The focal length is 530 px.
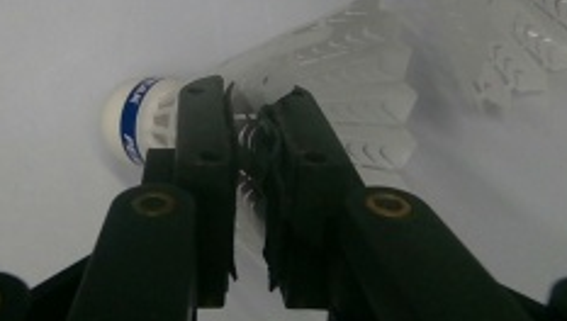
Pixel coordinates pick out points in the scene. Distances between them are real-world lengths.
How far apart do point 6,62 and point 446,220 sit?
0.477ft

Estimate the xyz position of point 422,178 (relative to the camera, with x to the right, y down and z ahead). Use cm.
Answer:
(3.7, 0.5, 15.3)

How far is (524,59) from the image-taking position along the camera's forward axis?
6.13 inches

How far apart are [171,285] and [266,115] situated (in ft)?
0.166

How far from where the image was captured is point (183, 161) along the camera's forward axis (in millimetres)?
83

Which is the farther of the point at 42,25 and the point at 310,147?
the point at 42,25

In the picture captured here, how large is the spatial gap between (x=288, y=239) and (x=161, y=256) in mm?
24

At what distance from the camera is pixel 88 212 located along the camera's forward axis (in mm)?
157

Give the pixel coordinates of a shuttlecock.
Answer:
(268, 93)

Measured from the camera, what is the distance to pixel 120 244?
0.212 ft

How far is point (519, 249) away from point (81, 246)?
12.1 cm

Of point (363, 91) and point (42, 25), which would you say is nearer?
point (363, 91)

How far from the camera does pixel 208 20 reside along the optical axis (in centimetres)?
16.4

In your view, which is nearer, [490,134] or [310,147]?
[310,147]

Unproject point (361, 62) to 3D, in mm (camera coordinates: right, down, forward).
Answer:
(19, -25, 136)

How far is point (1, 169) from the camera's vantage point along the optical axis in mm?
160

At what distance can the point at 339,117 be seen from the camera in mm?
140

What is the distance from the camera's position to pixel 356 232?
0.237 ft
